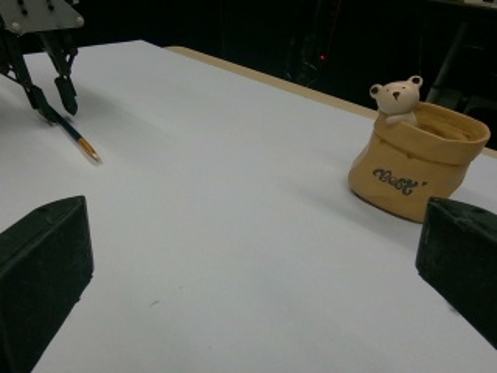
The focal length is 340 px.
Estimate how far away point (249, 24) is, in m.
1.631
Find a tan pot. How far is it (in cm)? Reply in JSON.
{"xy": [409, 168], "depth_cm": 25.3}
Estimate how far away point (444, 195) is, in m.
0.257
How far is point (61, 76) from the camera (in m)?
0.358
